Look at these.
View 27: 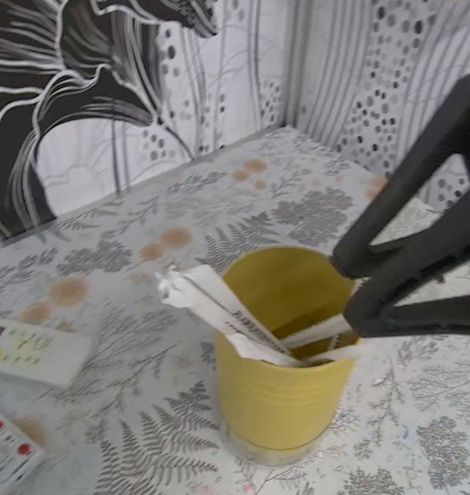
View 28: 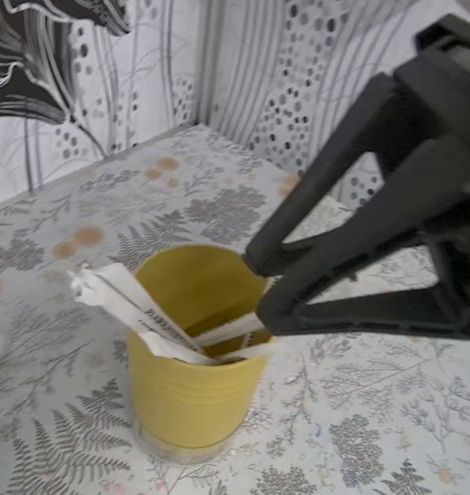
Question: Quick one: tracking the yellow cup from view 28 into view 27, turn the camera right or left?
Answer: right

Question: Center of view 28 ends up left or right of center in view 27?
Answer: right

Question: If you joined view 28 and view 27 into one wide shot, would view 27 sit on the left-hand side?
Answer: yes

